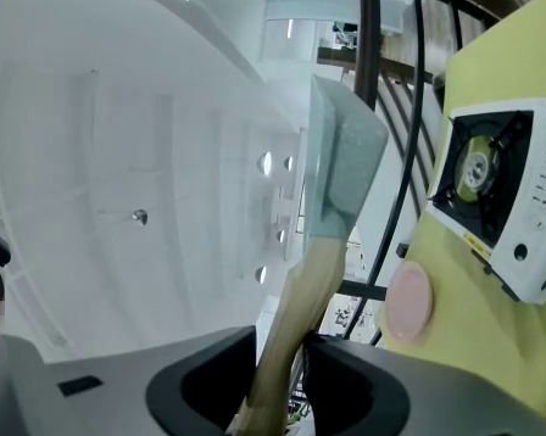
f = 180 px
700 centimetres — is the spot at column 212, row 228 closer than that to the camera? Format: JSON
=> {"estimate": true}
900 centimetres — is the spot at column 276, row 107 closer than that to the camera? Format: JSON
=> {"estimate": true}
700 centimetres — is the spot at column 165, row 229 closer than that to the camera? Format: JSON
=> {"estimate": true}
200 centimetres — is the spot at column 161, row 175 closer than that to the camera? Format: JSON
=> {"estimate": false}
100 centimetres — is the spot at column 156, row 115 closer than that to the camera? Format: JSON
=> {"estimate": false}
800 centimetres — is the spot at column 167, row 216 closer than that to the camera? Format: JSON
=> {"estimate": true}
